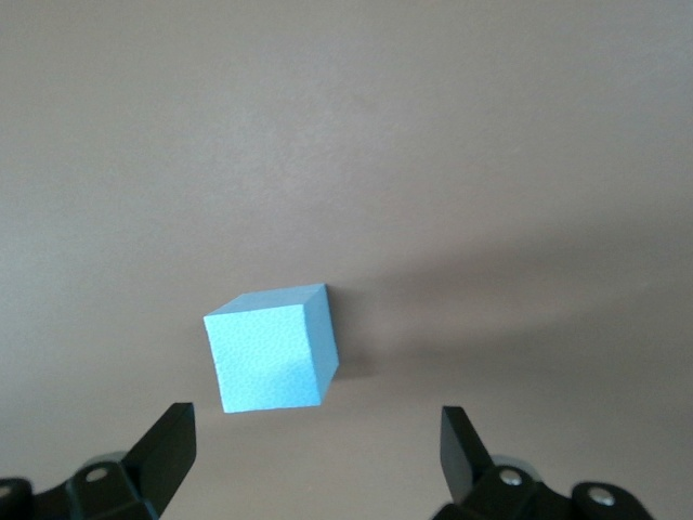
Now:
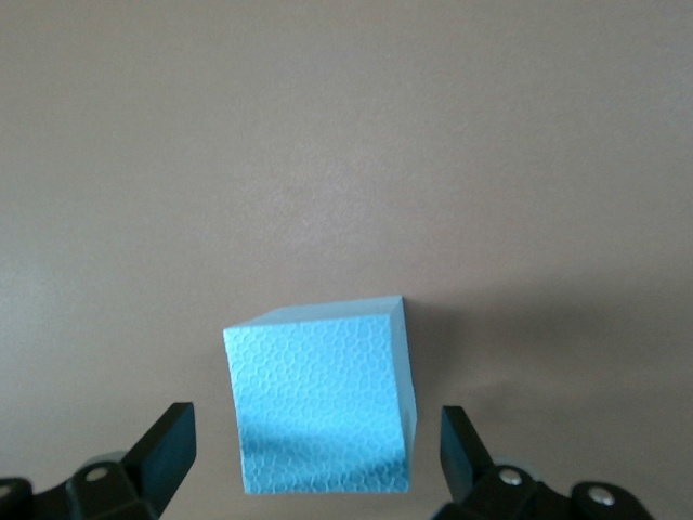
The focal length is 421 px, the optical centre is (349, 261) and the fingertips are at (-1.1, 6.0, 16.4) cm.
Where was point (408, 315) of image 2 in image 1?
[331, 295]
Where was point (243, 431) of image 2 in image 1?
[222, 386]
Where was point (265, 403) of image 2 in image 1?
[236, 367]
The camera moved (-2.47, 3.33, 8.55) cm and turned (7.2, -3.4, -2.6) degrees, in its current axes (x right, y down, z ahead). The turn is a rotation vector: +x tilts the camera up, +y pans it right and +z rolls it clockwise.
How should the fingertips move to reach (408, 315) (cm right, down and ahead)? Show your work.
In image 1: (331, 295)
Lens distortion: small
Corrected for the turn = (331, 295) rotated by (-7.2, 3.4, 2.6) degrees = (353, 349)
Disparity in x = 353 - 408 = -55 px
Pixels from centre = 353 - 349 = 4 px
Depth = (focal length · move right - pixels from centre · move ahead) / disparity = (421 · (-2.47) - 4 · 8.55) / (-55) = (-1039.87 - 34.2) / (-55) = -1074.07 / (-55) = 19.5 cm
Right of the camera = (x - centre x) · depth / focal length = (408 - 349) · 19.5 / 421 = 2.7 cm
Down from the camera = (y - centre y) · depth / focal length = (315 - 261) · 19.5 / 421 = 2.5 cm
From the fingertips = (right, down, depth) - fingertips = (2.7, 2.5, 19.5) - (-1.1, 6.0, 16.4) = (3.8, -3.5, 3.1) cm
Between the fingers? no
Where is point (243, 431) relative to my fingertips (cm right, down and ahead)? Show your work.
In image 1: (222, 386)
Lens distortion: small
Corrected for the turn = (222, 386) rotated by (-7.2, 3.4, 2.6) degrees = (237, 438)
Disparity in y = 438 - 431 = 7 px, too small to triangulate
Depth by eye ≈ 14.5 cm
Right of the camera = (x - centre x) · depth / focal length = (243 - 349) · 14.5 / 421 = -3.7 cm
Down from the camera = (y - centre y) · depth / focal length = (431 - 261) · 14.5 / 421 = 5.9 cm
From the fingertips = (right, down, depth) - fingertips = (-3.7, 5.9, 14.5) - (-1.1, 6.0, 16.4) = (-2.6, -0.1, -1.9) cm
Between the fingers? maybe
